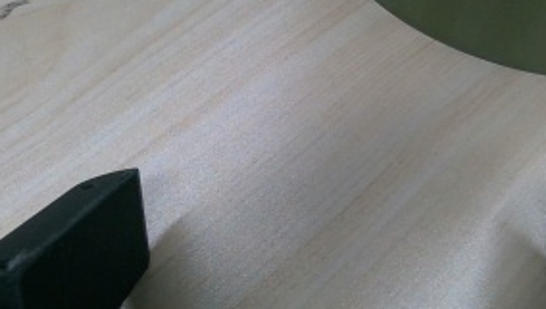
distance camera to the spot at pixel (25, 133) - 11.8 cm
measured distance the spot at pixel (496, 227) to the spot at pixel (533, 200) - 1.3 cm
direct distance the spot at pixel (325, 89)–the spot at pixel (25, 133) - 8.2 cm
the spot at pixel (335, 269) ↔ the spot at pixel (283, 71) distance - 5.8 cm
